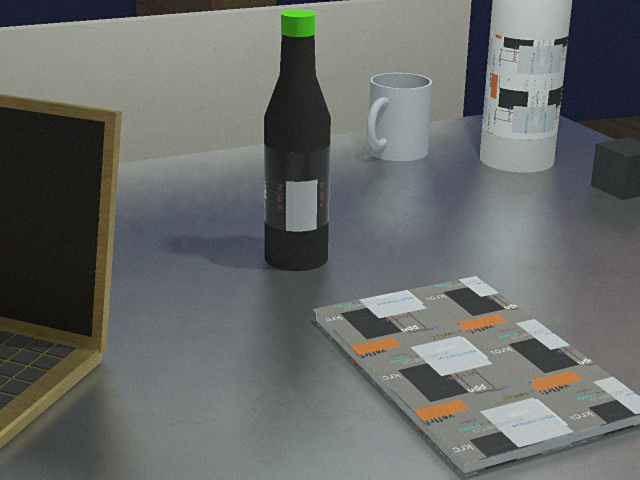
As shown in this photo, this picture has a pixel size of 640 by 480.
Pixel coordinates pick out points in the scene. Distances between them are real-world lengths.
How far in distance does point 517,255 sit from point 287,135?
259 mm

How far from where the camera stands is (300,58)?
0.90 m

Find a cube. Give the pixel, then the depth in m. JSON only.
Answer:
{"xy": [617, 168], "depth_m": 1.144}

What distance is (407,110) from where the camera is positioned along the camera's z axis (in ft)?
4.02

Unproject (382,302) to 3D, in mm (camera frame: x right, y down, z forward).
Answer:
(53, 53, 890)

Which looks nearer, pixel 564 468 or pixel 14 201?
pixel 564 468

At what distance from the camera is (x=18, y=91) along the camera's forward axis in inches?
53.35

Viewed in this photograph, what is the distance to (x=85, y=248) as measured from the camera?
31.40 inches

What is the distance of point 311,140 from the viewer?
3.020 ft

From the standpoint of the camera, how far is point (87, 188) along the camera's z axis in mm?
789

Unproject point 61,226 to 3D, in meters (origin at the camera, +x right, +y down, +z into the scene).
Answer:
(-0.197, -0.010, 0.802)

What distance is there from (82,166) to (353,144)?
56.5cm

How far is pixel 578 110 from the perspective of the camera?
179.58 inches

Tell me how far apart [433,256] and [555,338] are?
19.4 cm

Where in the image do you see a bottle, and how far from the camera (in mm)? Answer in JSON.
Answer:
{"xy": [297, 154], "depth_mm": 923}

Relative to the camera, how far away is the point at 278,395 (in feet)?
2.54

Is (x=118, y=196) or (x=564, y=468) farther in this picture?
(x=118, y=196)

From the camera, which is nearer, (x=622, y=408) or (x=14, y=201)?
(x=622, y=408)

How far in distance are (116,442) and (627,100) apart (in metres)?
4.24
